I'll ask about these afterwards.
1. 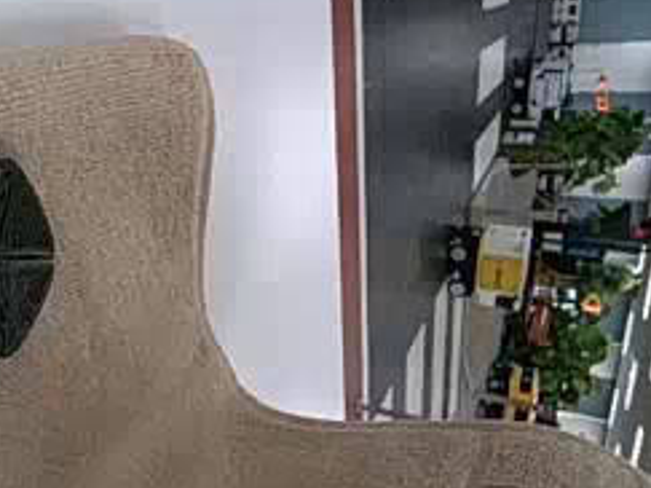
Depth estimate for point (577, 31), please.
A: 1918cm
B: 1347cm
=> B
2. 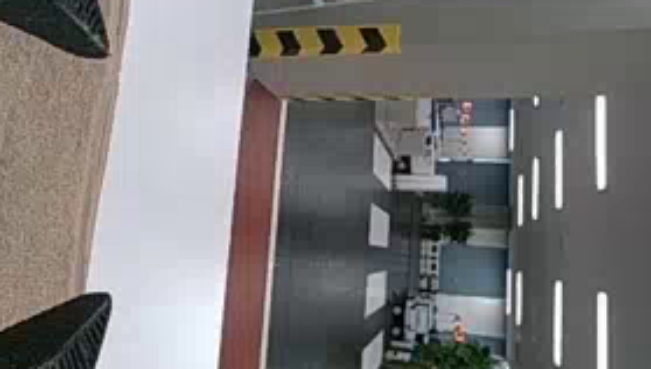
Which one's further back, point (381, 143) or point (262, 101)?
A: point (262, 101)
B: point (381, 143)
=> B
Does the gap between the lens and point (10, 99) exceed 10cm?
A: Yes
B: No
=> A
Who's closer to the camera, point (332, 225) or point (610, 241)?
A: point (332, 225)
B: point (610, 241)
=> A
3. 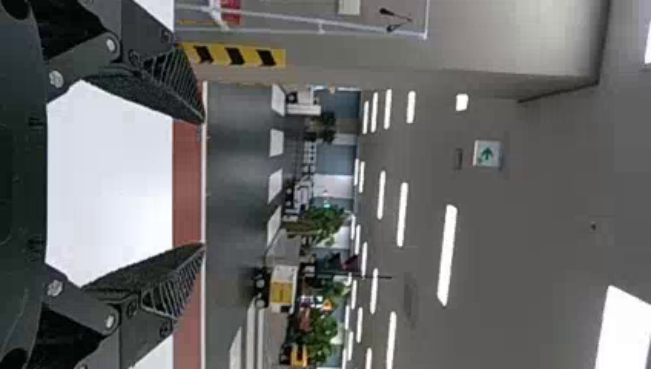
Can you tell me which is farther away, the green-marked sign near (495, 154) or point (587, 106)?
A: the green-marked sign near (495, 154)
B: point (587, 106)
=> A
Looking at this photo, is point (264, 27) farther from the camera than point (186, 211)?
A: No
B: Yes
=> A
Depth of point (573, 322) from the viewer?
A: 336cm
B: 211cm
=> B
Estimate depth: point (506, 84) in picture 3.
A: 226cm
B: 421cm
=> A
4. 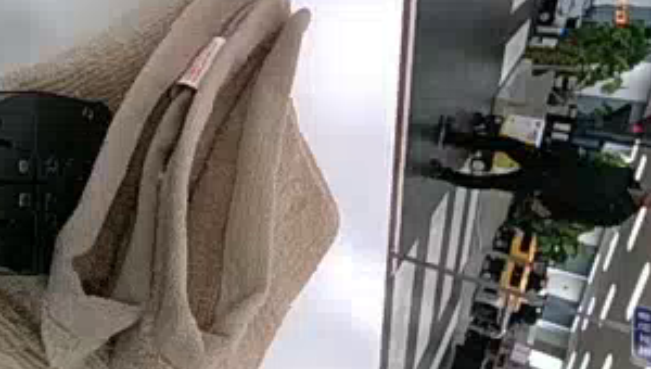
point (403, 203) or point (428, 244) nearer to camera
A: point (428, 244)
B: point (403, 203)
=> B
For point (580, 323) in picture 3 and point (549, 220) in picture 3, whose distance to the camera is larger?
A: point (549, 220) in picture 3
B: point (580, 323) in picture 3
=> A
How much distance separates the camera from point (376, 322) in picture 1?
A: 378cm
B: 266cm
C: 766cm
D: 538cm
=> A
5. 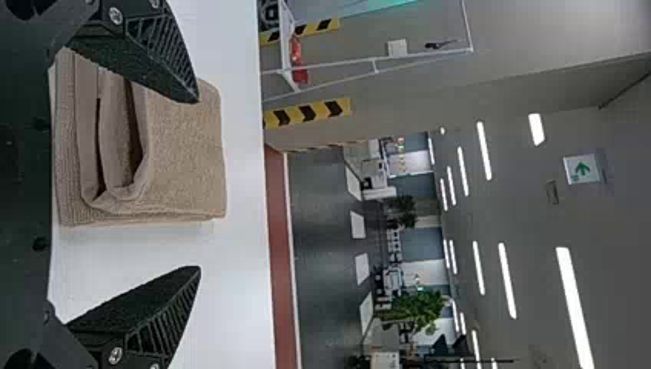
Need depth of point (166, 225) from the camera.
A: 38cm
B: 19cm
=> A
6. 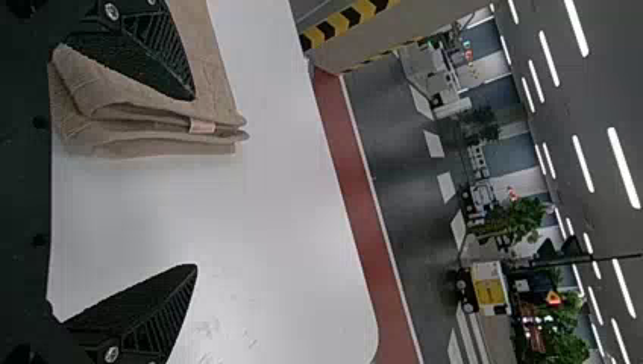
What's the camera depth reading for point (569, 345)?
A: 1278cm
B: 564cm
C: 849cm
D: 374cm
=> C
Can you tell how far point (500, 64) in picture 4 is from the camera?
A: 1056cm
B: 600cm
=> B
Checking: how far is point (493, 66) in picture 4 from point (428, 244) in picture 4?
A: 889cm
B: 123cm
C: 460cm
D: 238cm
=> D
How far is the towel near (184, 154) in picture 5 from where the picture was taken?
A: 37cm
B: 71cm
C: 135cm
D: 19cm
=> A
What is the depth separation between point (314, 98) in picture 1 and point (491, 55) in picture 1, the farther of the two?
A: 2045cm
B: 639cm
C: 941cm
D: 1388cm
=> B
